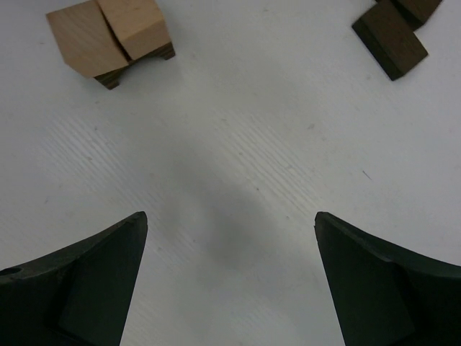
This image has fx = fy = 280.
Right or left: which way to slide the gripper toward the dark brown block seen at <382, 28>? Right.
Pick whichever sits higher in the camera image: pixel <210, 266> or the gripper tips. The gripper tips.
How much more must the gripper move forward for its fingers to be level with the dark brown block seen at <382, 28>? About 15 centimetres.
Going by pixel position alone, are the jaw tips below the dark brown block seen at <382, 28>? Yes.
